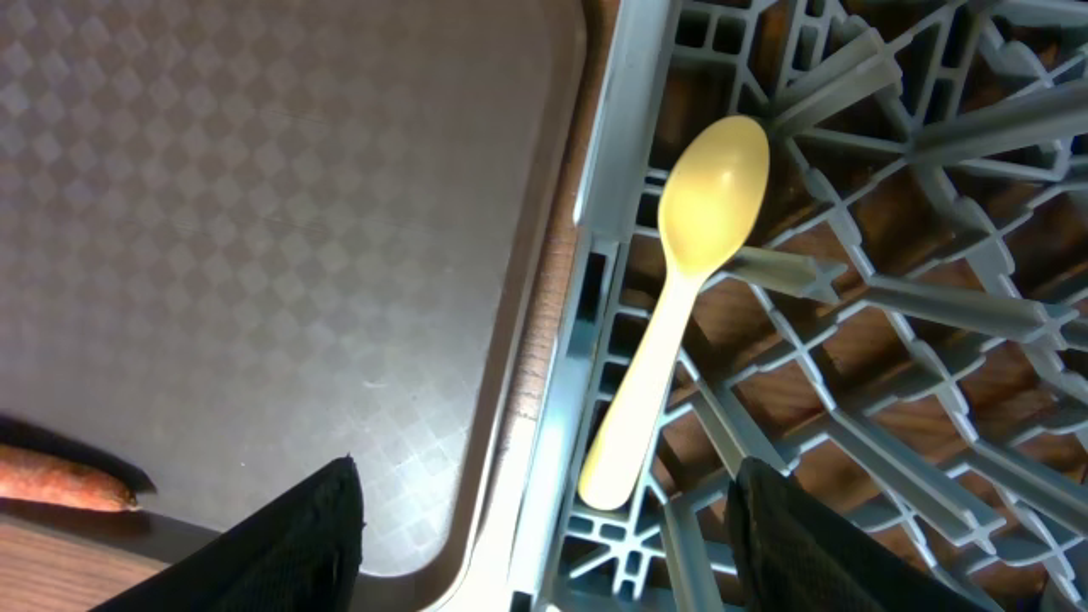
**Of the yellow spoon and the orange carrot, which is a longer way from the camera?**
the orange carrot

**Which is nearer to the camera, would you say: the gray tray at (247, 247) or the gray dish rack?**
the gray dish rack

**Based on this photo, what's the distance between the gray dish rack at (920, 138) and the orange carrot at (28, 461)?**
40.0 cm

